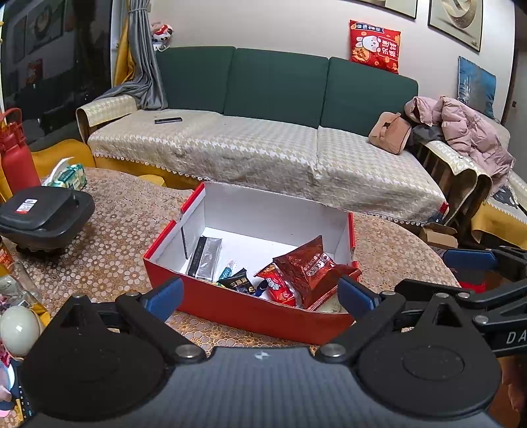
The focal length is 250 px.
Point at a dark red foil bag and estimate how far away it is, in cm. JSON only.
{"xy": [309, 266], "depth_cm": 30.3}
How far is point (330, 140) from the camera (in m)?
1.23
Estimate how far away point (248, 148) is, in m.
1.03
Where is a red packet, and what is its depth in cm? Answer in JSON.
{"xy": [278, 286], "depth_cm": 34.1}
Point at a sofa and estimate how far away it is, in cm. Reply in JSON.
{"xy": [263, 154], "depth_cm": 101.7}
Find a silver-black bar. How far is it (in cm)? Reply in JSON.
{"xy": [205, 258], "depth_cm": 41.5}
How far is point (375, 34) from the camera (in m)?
1.13
